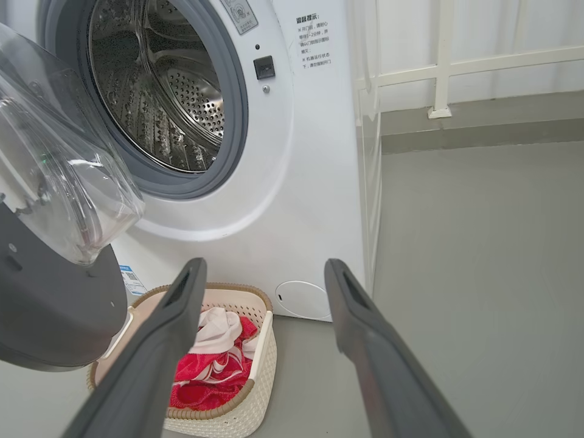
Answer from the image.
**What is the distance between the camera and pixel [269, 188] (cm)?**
Around 43.0cm.

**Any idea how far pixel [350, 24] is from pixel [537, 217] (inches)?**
roughly 26.8in

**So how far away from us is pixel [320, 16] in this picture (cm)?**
It's roughly 28.0cm from the lens.

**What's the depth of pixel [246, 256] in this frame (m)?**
About 0.518m from the camera.

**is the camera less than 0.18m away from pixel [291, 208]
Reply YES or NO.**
NO

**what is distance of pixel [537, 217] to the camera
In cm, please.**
It's 72.1cm away.

